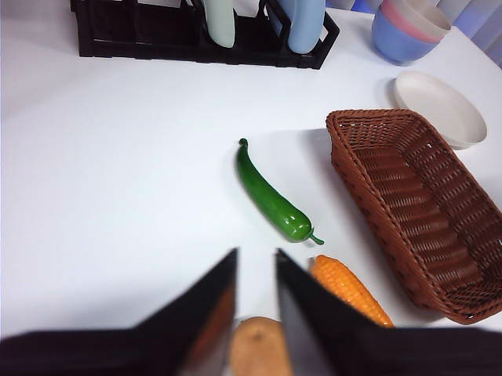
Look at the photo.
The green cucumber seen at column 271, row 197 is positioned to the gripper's right.
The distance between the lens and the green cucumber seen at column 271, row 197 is 41 cm.
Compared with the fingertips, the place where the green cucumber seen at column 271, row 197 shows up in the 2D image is higher.
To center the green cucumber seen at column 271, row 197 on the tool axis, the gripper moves 2 cm right and 8 cm down.
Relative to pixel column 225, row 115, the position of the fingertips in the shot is lower.
